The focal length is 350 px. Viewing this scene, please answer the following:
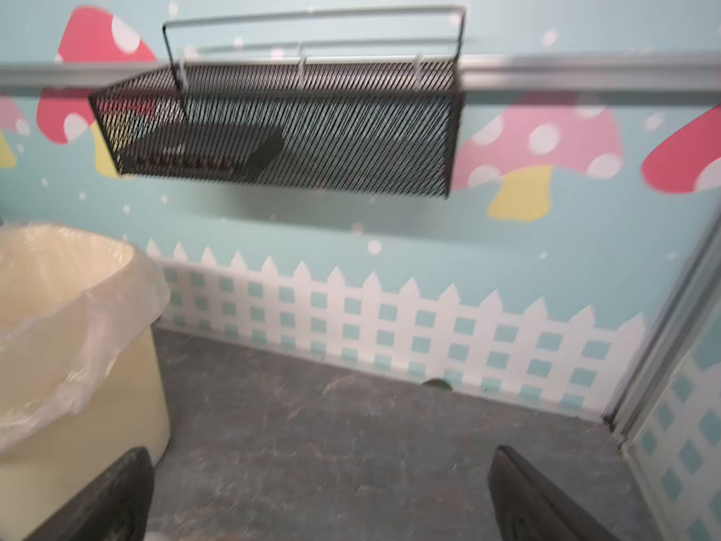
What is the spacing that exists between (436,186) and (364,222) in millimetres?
223

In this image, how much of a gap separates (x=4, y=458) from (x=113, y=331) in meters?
0.118

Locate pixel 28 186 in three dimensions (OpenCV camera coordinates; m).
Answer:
(-0.656, -0.155, 0.625)

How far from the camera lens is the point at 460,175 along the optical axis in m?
0.500

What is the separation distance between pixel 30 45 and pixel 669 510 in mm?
1094

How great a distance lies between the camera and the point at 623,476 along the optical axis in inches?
19.45

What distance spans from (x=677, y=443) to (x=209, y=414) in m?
0.618

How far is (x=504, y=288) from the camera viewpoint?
55.8 centimetres

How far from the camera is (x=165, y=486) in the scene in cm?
40.7

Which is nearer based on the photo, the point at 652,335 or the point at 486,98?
the point at 486,98

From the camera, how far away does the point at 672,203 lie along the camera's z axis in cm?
47.1

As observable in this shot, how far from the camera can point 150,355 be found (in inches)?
15.14

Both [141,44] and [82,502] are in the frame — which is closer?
[82,502]

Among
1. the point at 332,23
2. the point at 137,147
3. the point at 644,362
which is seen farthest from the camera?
the point at 644,362

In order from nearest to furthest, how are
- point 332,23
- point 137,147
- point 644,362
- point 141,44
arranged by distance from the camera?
1. point 137,147
2. point 332,23
3. point 141,44
4. point 644,362

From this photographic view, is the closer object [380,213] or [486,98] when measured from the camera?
[486,98]

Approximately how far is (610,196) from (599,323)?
0.582ft

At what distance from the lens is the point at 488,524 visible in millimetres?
418

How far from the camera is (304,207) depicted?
560mm

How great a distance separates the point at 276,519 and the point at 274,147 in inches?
15.38

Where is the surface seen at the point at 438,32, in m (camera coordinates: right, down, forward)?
(0.090, -0.263, 0.433)

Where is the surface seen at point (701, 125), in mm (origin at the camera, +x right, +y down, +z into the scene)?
(371, -147, 432)

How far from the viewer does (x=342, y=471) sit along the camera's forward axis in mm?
448
